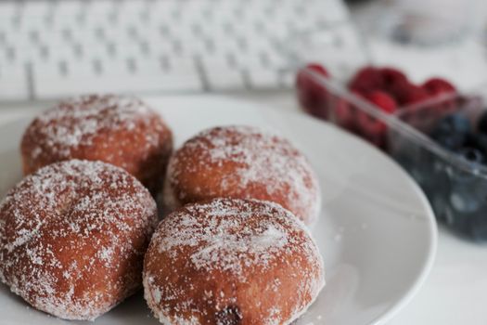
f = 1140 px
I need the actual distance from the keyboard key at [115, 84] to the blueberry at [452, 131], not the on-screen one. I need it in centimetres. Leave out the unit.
18.1

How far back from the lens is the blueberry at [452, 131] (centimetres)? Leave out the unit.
52.9

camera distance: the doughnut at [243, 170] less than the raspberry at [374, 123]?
yes

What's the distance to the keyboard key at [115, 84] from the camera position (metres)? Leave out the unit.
0.601

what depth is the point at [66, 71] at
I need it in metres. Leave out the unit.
0.611

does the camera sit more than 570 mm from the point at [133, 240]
no

